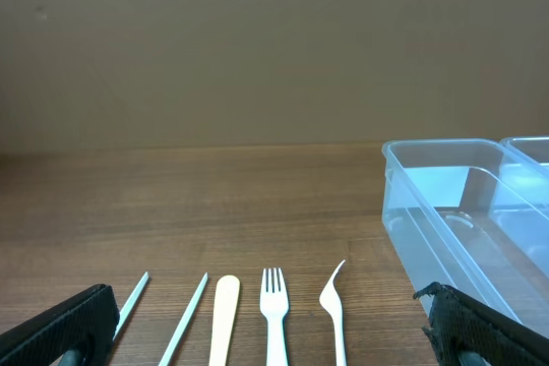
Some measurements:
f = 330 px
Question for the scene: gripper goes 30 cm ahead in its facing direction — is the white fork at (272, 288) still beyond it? No.
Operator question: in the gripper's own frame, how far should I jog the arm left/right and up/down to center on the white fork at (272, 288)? 0.2 cm to the left / 16.0 cm down.
